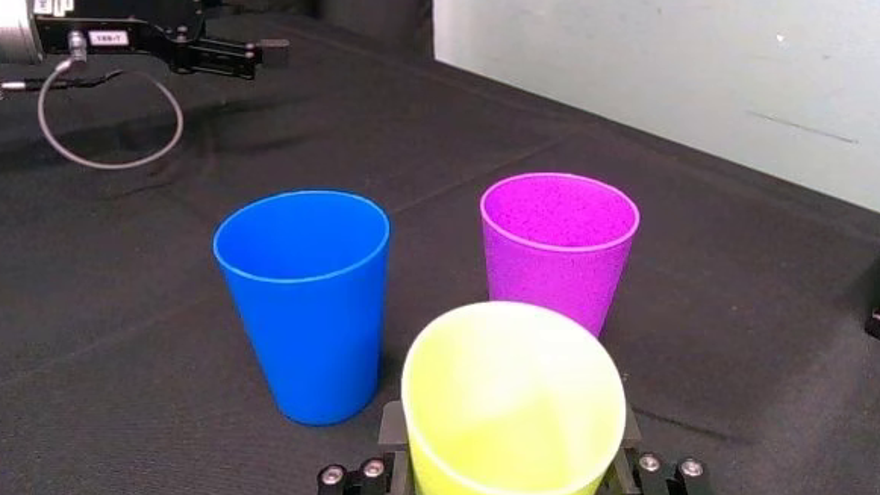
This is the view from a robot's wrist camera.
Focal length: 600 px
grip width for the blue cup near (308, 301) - 2.1 in
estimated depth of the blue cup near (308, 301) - 7.9 in
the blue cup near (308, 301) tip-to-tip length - 3.7 in
